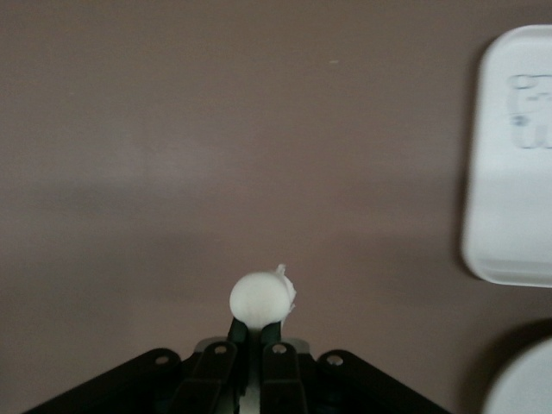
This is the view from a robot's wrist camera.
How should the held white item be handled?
Gently, without squeezing too hard
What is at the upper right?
A white tray with a line drawing
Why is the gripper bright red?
The gripper isn't red; it's black.
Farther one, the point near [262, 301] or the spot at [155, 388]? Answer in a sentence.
That's the point near [262, 301].
